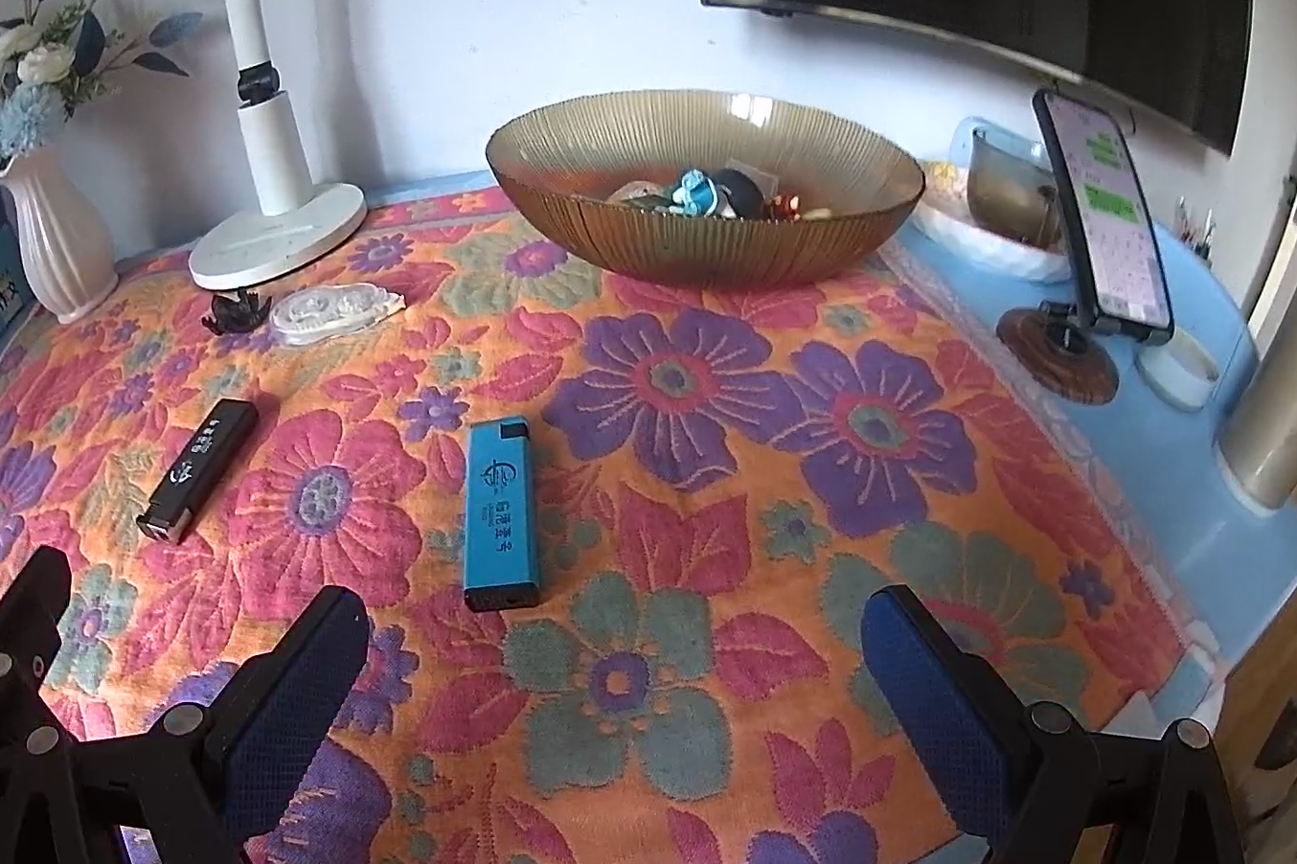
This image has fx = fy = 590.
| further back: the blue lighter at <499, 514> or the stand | stand |
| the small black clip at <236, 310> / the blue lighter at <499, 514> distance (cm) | 24.5 |
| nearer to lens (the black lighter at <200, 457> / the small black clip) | black lighter |
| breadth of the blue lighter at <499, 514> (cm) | 2.5 |
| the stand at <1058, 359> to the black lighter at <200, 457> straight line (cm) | 46.1 |
